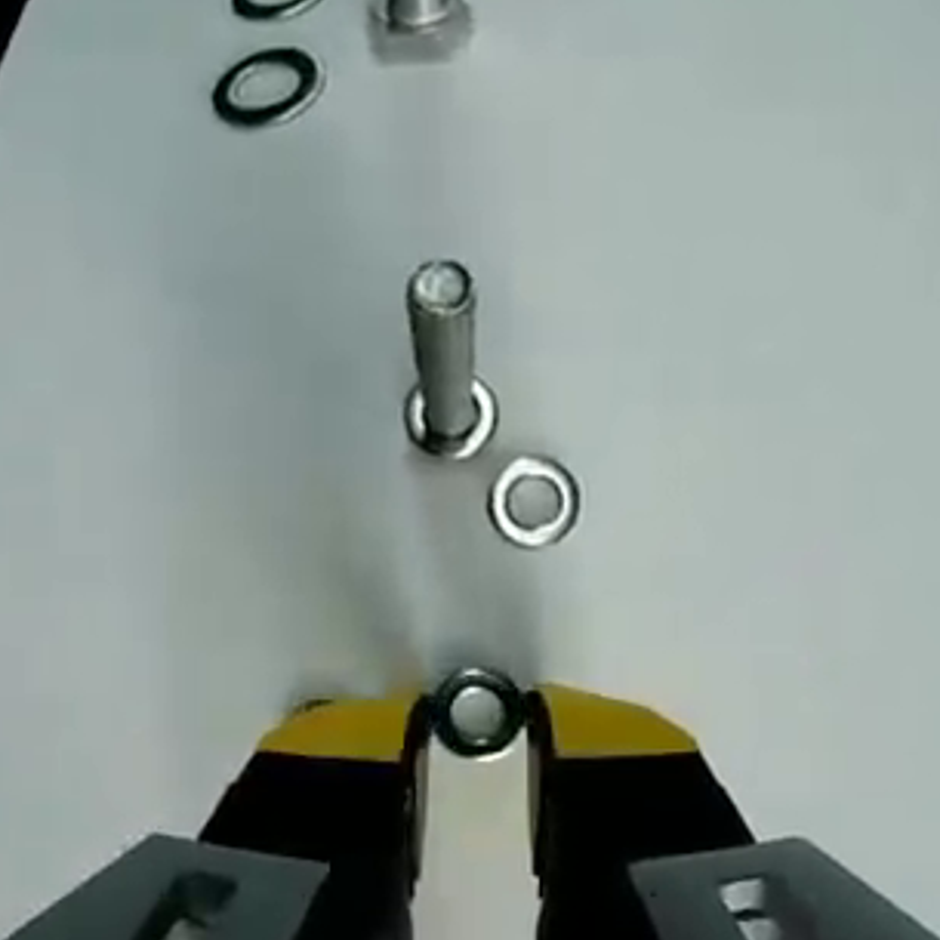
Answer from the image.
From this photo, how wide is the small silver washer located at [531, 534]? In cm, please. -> 1.9cm
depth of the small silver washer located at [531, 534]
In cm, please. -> 13.3cm
